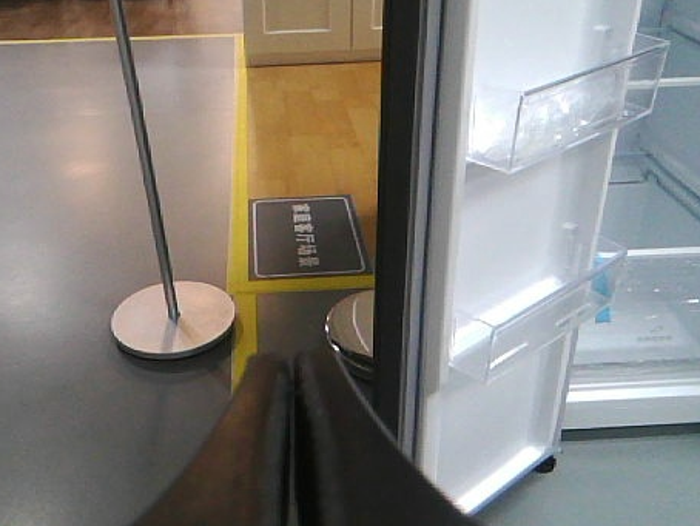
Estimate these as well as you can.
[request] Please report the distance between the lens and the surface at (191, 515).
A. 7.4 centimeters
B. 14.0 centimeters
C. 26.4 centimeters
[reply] A
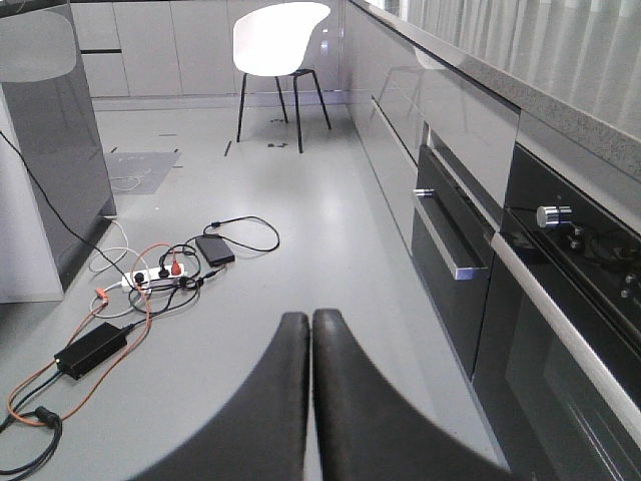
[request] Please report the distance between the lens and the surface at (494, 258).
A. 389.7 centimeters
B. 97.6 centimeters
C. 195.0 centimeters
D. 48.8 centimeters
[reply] B
